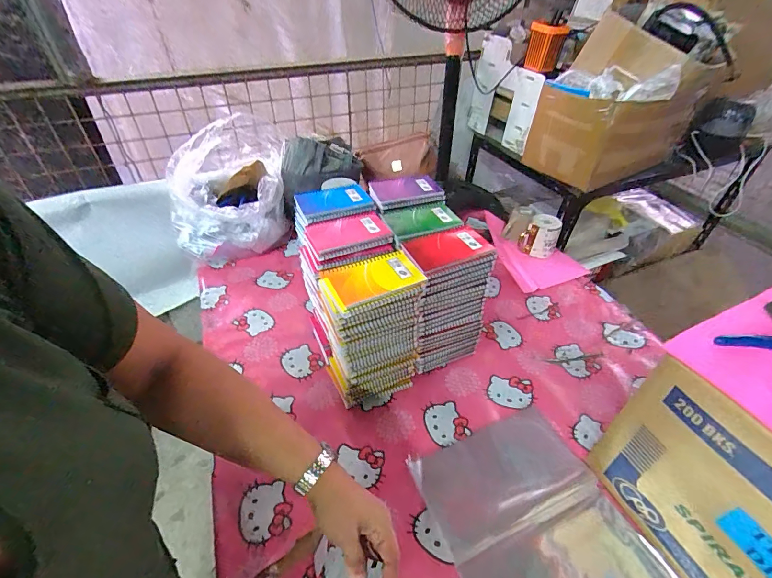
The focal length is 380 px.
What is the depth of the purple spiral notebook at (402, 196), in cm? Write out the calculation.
Endpoints: (371, 198), (439, 185)
True span ~ 13.9 cm
Span in pixels = sqrt((439 - 371)**2 + (198 - 185)**2) = 69 px
Depth = focal length * true span / span in pixels = 380 * 13.9 / 69 = 76.6 cm
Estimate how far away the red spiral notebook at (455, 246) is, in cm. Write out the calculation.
Endpoints: (412, 257), (487, 240)
True span ~ 12.8 cm
Span in pixels = sqrt((487 - 412)**2 + (257 - 240)**2) = 77 px
Depth = focal length * true span / span in pixels = 380 * 12.8 / 77 = 63.2 cm
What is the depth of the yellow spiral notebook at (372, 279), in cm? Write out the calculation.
Endpoints: (325, 299), (422, 272)
True span ~ 15.1 cm
Span in pixels = sqrt((422 - 325)**2 + (299 - 272)**2) = 101 px
Depth = focal length * true span / span in pixels = 380 * 15.1 / 101 = 56.8 cm
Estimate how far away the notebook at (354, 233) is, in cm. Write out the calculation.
Endpoints: (304, 245), (388, 226)
True span ~ 14.8 cm
Span in pixels = sqrt((388 - 304)**2 + (245 - 226)**2) = 86 px
Depth = focal length * true span / span in pixels = 380 * 14.8 / 86 = 65.4 cm
